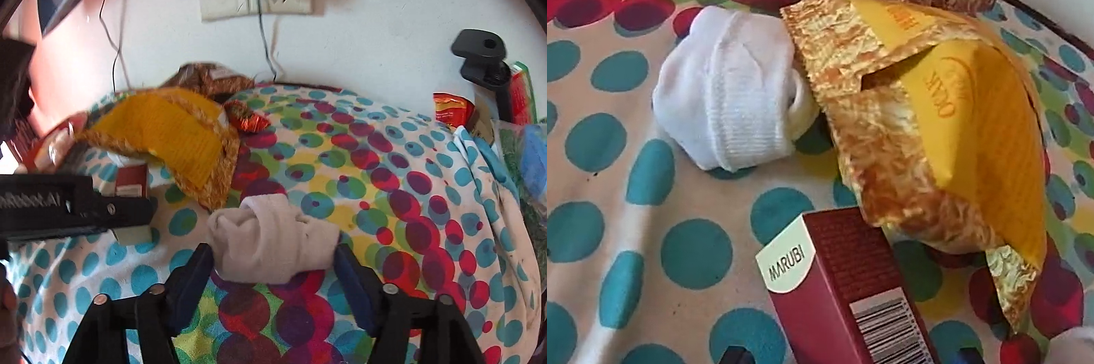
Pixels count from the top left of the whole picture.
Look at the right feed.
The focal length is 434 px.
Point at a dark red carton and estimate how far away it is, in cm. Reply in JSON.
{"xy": [852, 316], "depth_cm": 11.2}
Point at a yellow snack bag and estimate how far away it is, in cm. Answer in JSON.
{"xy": [943, 126], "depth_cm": 7.9}
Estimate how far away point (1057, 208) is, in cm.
19.7
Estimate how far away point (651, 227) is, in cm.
12.9
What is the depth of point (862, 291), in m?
0.116
